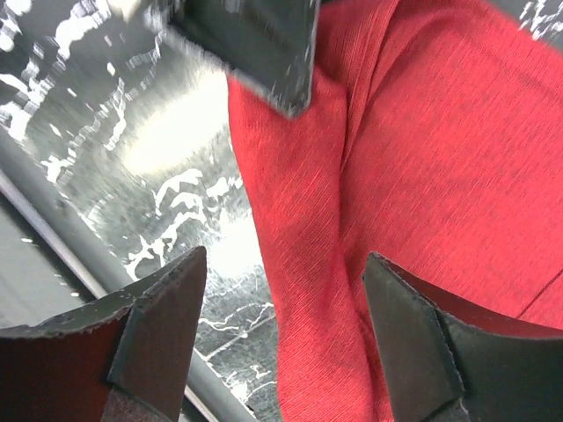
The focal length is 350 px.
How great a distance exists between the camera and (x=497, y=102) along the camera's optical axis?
0.581 ft

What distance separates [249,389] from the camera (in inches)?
9.42

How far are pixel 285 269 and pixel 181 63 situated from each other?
0.13 m

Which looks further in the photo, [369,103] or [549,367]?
[369,103]

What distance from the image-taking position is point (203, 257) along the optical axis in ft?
0.49

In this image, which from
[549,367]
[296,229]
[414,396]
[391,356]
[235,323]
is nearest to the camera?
[549,367]

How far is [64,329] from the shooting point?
0.222 feet

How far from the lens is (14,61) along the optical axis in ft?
0.68

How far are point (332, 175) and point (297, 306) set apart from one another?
6.9 cm

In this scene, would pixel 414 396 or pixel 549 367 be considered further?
pixel 414 396

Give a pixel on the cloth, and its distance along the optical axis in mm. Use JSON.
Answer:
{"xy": [422, 175], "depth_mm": 189}

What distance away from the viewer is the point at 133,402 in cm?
8.1

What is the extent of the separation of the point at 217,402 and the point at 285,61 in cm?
23.0

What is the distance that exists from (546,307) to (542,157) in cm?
8.7

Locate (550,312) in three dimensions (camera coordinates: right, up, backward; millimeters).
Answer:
(155, -57, -199)

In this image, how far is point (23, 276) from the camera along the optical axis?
0.786 feet

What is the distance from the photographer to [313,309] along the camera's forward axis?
0.576 feet

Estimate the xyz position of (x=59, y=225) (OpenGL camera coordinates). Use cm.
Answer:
(-15.3, -0.7, -23.1)
